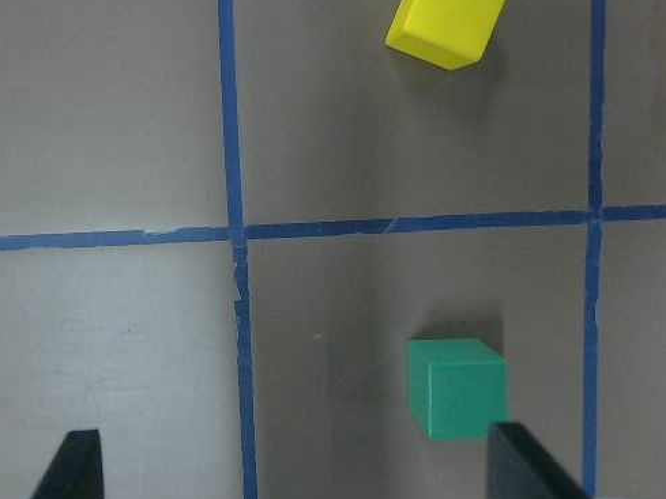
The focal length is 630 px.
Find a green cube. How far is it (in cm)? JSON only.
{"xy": [456, 374], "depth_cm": 38.7}
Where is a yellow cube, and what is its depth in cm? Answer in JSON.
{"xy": [452, 0], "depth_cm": 36.1}
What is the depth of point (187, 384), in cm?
43.8
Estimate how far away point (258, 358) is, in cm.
43.6
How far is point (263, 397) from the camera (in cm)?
43.9
